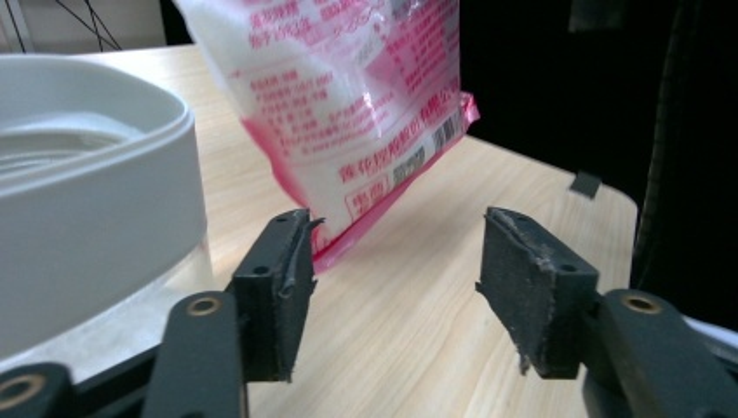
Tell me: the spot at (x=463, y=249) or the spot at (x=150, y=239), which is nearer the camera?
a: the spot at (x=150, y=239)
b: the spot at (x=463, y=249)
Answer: a
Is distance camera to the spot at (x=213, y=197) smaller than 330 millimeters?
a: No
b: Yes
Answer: b
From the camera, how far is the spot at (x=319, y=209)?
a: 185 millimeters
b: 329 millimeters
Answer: a
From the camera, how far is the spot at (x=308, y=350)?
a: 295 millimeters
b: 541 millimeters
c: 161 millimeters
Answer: c
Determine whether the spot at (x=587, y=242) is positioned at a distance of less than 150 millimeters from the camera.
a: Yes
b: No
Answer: b
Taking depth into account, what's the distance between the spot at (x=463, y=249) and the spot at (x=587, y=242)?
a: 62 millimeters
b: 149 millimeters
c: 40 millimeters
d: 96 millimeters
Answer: d
